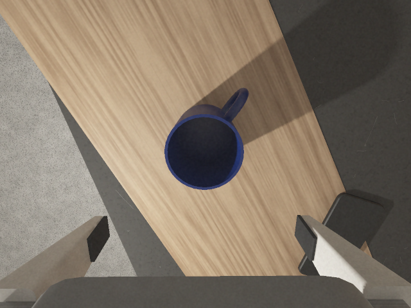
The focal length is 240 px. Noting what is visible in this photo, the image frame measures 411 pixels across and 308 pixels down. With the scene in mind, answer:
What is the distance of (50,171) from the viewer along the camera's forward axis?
1.146m

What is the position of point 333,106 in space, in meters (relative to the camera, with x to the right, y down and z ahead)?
(0.169, -0.062, 0.312)

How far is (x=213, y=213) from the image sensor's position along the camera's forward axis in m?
0.362

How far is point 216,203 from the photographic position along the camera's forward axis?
35.6 centimetres

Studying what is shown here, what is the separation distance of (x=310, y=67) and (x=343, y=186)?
0.178 m

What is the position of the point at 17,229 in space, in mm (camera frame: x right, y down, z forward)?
(-990, 398, 1249)

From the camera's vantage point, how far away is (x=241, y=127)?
12.64 inches

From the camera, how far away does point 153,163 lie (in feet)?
1.108

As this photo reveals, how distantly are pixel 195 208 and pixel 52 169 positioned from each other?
3.498 feet

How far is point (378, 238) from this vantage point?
373 mm

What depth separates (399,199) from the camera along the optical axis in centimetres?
35.3

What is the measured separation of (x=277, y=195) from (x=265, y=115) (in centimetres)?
12.2

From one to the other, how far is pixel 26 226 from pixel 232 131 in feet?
4.615

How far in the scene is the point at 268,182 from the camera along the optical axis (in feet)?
1.132

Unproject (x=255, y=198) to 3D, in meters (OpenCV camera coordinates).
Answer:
(0.076, 0.066, 0.353)

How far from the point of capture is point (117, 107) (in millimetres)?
314

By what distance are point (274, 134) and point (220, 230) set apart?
0.552 ft
